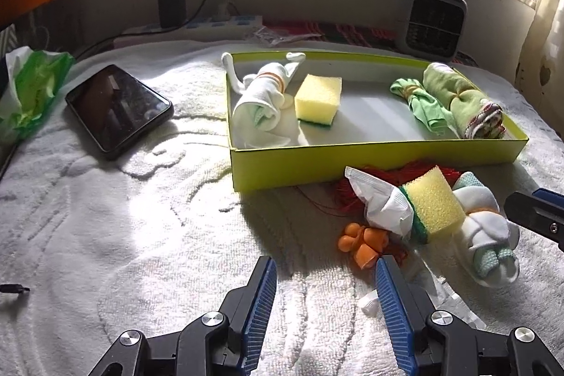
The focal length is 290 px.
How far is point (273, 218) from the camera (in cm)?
17.4
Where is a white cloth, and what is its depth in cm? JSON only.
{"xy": [484, 228], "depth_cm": 15.5}
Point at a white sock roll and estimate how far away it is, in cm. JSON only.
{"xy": [263, 97], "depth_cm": 18.8}
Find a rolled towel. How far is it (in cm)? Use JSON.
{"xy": [469, 106], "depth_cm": 24.1}
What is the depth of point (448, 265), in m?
0.169
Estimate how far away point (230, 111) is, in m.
0.187
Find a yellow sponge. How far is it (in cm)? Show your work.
Location: (318, 99)
Endpoints: (294, 96), (340, 103)
Apparent size = √((340 - 294)² + (103 - 96)²) = 47 px
Physical size ≈ 3.5 cm
Distance = focal length × physical size / apparent size = 290 × 3.5 / 47 = 21.6 cm
